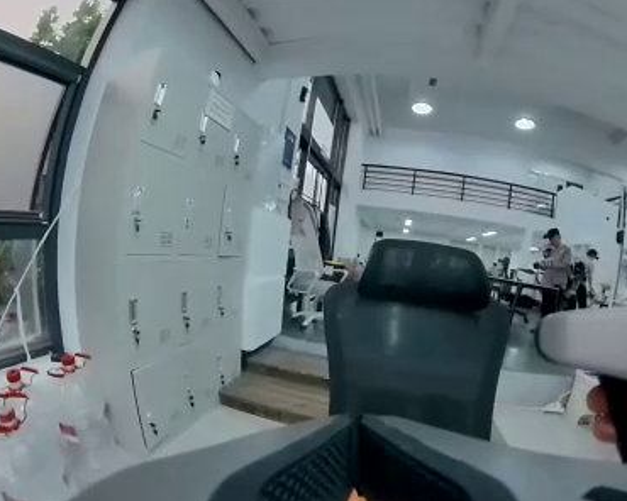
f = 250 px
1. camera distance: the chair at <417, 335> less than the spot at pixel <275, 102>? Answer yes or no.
Yes
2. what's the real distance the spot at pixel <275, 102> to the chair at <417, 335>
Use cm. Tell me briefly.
The distance is about 281 cm.
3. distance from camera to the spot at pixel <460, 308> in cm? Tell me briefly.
Close to 59 cm.
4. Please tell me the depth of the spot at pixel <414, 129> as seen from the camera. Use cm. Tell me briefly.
It's roughly 582 cm from the lens.
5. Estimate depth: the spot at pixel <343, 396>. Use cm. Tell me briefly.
Roughly 57 cm from the viewpoint.
